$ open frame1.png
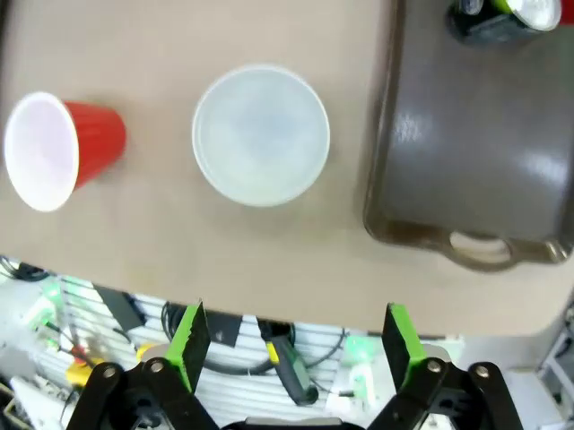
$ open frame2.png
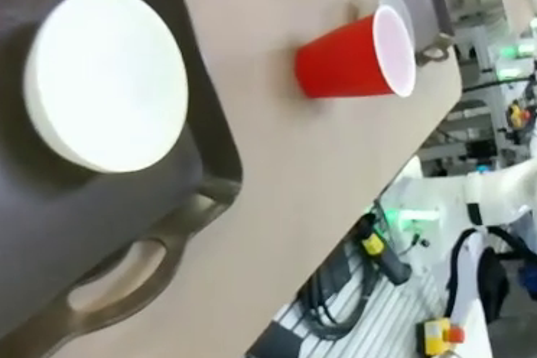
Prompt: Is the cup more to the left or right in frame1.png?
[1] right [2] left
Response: 2

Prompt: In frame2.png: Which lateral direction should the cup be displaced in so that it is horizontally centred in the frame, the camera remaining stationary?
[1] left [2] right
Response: 1

